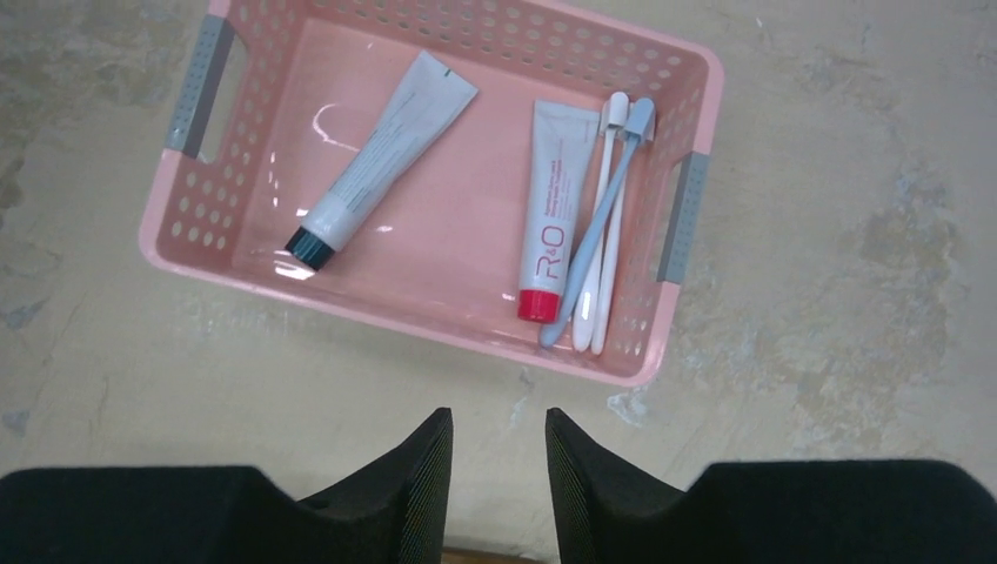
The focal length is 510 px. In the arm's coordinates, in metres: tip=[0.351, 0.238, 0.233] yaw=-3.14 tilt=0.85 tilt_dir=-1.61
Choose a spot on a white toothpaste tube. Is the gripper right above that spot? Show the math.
White toothpaste tube: at (434, 94)
Spot straight below the gripper: (483, 372)
Gap right in the picture ≈ -0.036 m
Gap up in the picture ≈ 0.197 m
Picture right, in the arm's axes = (cos(yaw), sin(yaw)) = (cos(-3.14), sin(-3.14)) = (-1.000, -0.002)
Picture up, in the arm's axes = (-sin(yaw), cos(yaw)) = (0.002, -1.000)
Move = gap right · picture right + gap up · picture up = -0.036 · (-1.000, -0.002) + 0.197 · (0.002, -1.000) = (0.036, -0.197) m
New position = tip + move = (0.351, 0.238) + (0.036, -0.197) = (0.387, 0.041) m
Distance to move = √(0.036² + (-0.197)²) = 0.200 m
Lined up (within 0.02 m)? 0.200 ≥ 0.02, so no
